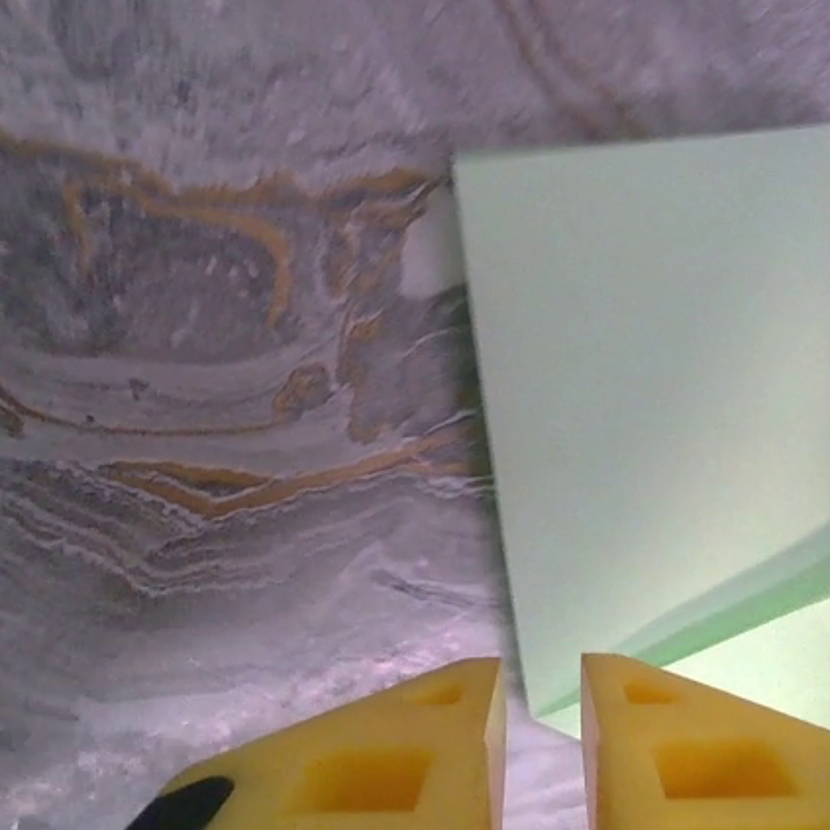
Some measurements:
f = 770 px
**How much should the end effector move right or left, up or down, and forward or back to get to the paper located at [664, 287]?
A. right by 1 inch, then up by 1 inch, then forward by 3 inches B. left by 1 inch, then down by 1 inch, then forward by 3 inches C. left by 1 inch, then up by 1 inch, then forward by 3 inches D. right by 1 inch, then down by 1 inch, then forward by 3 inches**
A. right by 1 inch, then up by 1 inch, then forward by 3 inches

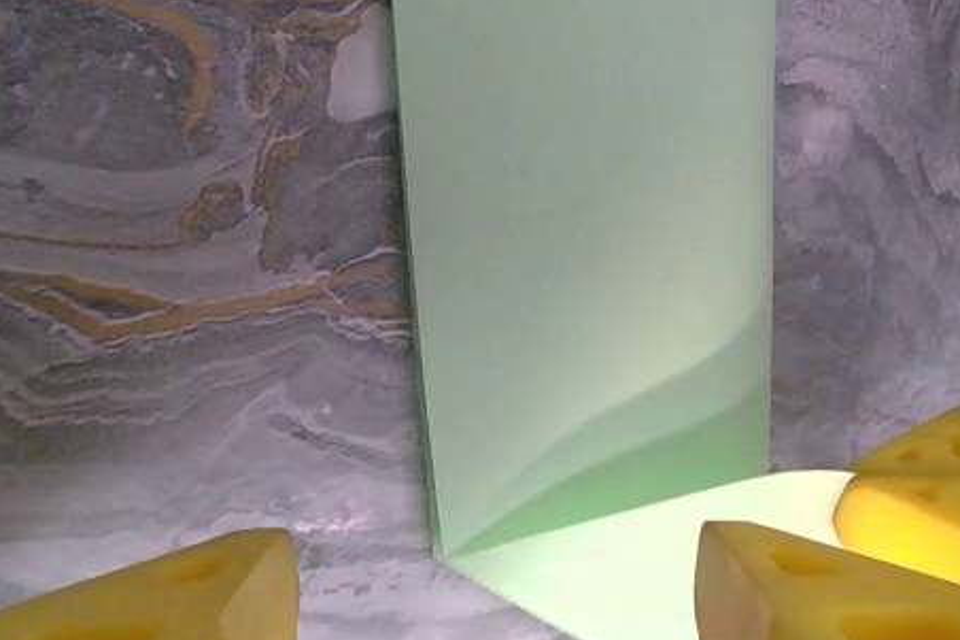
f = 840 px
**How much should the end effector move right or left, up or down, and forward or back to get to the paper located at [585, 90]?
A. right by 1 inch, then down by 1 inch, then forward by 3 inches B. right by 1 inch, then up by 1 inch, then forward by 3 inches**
B. right by 1 inch, then up by 1 inch, then forward by 3 inches

